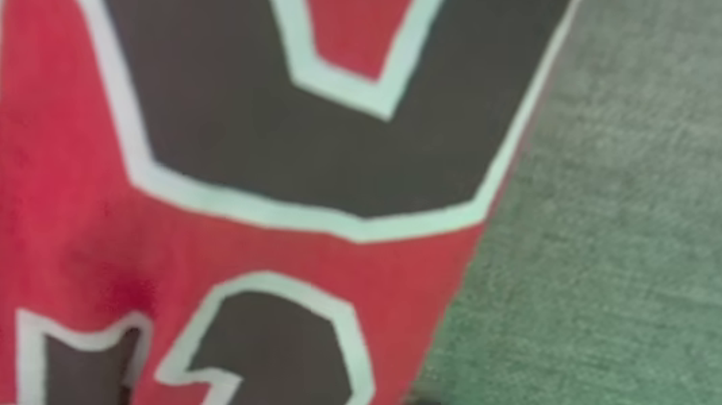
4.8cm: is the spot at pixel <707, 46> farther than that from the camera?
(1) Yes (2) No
1
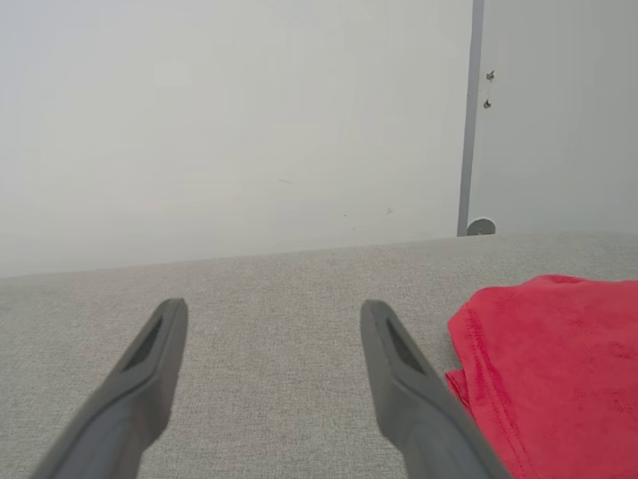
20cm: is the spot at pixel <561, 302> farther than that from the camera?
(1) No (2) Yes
2
